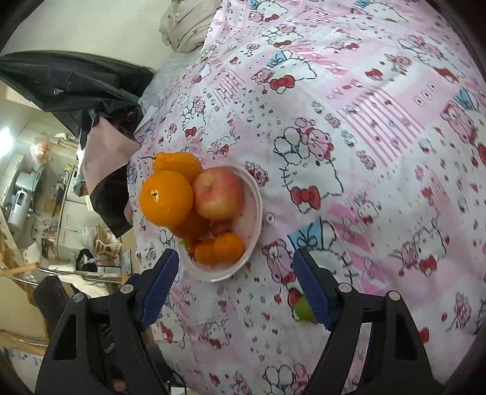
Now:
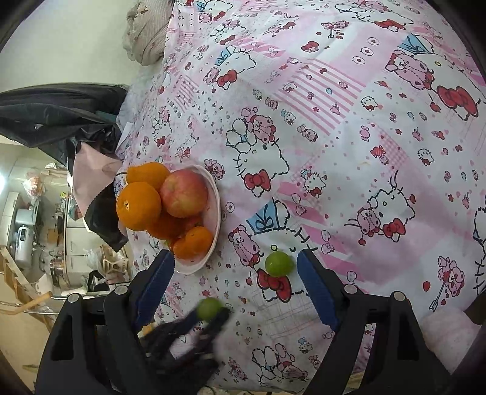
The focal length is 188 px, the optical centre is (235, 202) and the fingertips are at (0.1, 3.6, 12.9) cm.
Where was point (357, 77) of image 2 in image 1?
[418, 118]
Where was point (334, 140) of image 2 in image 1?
[390, 173]
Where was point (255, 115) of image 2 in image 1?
[311, 128]
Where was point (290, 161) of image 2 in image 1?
[345, 184]
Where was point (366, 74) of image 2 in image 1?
[425, 117]
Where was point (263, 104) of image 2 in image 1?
[323, 120]
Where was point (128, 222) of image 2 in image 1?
[149, 213]
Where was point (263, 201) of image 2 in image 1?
[308, 218]
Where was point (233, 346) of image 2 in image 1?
[243, 361]
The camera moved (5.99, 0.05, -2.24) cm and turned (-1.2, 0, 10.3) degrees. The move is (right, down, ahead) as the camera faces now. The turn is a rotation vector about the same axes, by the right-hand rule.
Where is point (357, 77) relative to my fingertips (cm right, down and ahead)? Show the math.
Same point in image 1: (418, 118)
Lens distortion: too large to triangulate
Estimated depth ≈ 14.7 cm
Right of the camera ≈ 14.3 cm
Down from the camera ≈ -14.5 cm
Offset = (right, down, depth) − fingertips = (14.3, -14.5, 14.7) − (0.1, 3.6, 12.9) = (14.2, -18.1, 1.8) cm
Between the fingers? no
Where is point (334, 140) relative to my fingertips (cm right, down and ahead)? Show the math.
Same point in image 1: (390, 173)
Lens distortion: too large to triangulate
Estimated depth ≈ 17.8 cm
Right of the camera ≈ 10.9 cm
Down from the camera ≈ -6.8 cm
Offset = (right, down, depth) − fingertips = (10.9, -6.8, 17.8) − (0.1, 3.6, 12.9) = (10.8, -10.4, 4.9) cm
Between the fingers? no
